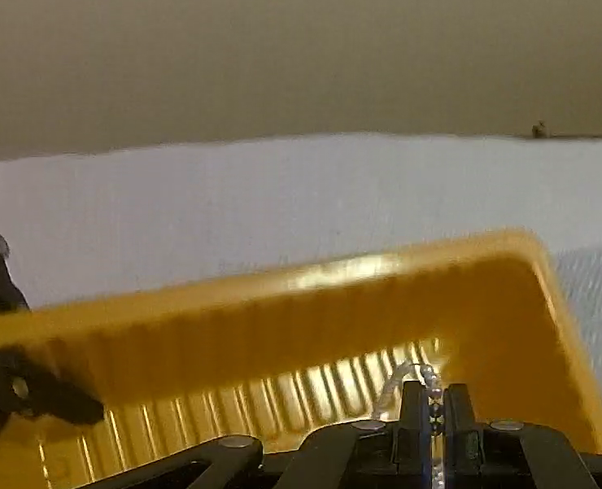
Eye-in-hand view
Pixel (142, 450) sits 0.23 meters from the camera.
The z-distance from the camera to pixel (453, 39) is 1.54 meters.
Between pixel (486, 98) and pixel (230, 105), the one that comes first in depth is pixel (230, 105).
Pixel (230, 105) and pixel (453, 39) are 0.62 meters apart.
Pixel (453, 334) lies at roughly 0.28 meters from the camera.
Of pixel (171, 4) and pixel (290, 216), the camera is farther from pixel (171, 4).
